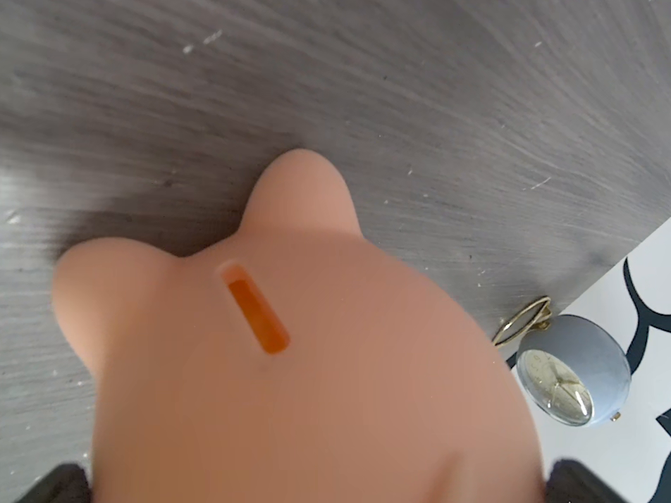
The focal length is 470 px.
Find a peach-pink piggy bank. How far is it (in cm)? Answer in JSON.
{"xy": [321, 480], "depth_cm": 7.4}
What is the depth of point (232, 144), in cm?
12.3
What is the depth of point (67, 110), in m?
0.10
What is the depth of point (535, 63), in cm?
16.7
